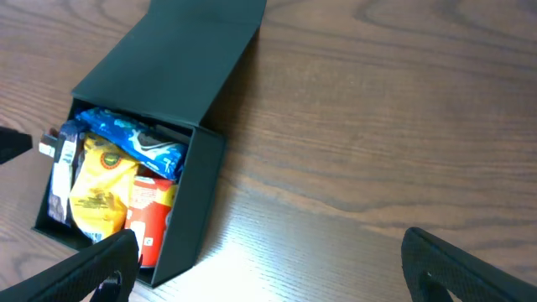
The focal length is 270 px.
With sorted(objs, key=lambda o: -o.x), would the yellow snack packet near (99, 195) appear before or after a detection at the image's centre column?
after

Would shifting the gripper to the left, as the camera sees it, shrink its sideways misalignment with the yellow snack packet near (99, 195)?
yes

